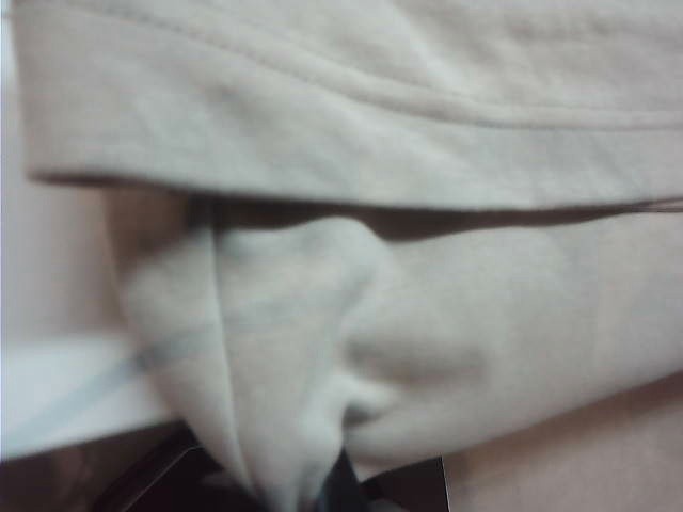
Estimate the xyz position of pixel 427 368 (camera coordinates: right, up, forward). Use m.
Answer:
(0.016, -0.024, 0.103)

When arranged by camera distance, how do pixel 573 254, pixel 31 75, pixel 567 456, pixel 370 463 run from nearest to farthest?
pixel 31 75 → pixel 370 463 → pixel 573 254 → pixel 567 456

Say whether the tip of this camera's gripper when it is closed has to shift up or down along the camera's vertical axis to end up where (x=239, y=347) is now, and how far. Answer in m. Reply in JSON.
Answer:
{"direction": "up", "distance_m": 0.022}

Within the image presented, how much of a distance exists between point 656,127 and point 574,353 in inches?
2.71

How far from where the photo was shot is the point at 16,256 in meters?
0.08

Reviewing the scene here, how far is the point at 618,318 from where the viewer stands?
127 mm

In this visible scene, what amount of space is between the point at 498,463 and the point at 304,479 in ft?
3.24

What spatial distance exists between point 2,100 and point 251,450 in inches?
2.81

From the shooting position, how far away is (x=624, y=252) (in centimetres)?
12.9

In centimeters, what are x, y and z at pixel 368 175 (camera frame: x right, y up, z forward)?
(0.3, 1.6, 9.2)

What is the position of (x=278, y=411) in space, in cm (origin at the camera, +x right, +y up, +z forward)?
(-1.3, -2.7, 8.5)

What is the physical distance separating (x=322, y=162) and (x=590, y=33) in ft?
0.29

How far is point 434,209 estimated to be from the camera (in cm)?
10.3

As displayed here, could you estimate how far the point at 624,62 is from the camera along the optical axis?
13.2 centimetres

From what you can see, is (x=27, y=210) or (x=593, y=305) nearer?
(x=27, y=210)

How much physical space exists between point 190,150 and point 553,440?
1.11 metres

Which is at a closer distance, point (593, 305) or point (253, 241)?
point (253, 241)

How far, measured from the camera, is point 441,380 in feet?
0.34

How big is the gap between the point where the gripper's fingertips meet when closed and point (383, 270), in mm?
39

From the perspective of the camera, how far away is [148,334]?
7.9 cm

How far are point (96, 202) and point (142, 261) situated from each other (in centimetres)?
1.4

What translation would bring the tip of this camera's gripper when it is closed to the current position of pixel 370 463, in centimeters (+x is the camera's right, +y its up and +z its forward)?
(1.3, -0.4, 0.5)

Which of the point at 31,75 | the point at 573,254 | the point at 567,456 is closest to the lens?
the point at 31,75

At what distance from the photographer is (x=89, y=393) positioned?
83 millimetres

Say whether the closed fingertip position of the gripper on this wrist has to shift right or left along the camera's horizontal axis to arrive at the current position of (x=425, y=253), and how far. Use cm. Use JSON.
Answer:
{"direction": "right", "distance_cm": 2.6}

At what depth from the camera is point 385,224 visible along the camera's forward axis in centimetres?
10.2

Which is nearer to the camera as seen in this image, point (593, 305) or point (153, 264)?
point (153, 264)
